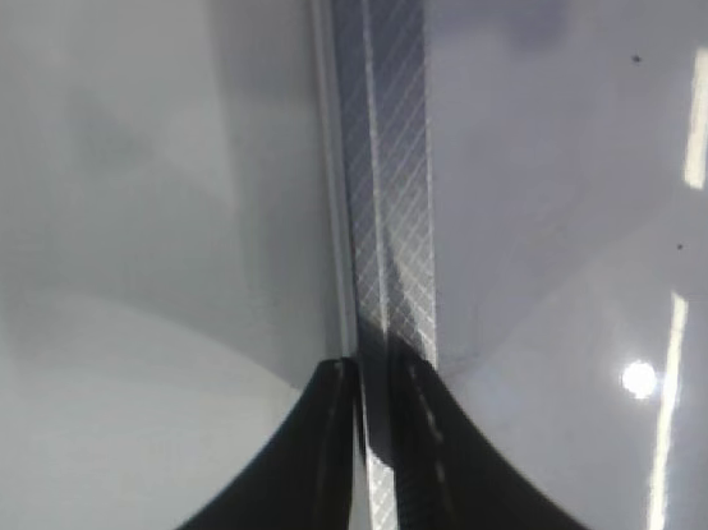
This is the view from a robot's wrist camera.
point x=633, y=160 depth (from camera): 13.0 cm
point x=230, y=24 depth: 10.9 cm
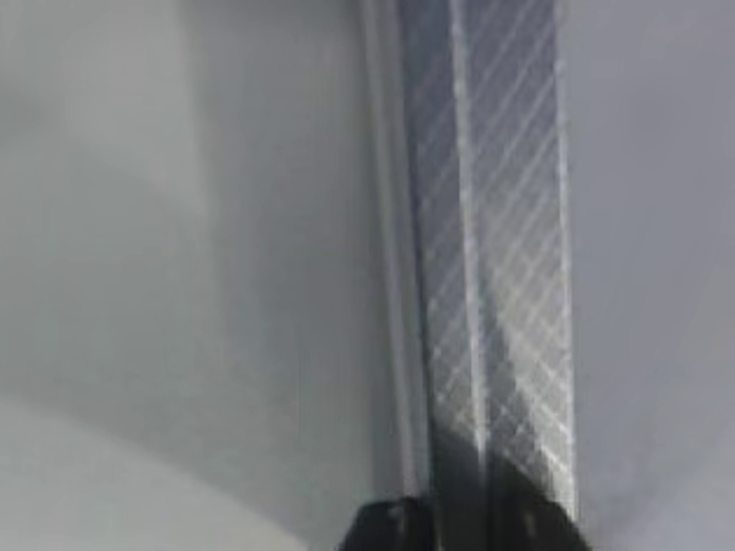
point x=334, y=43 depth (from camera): 11.9 cm
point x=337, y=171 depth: 12.3 cm
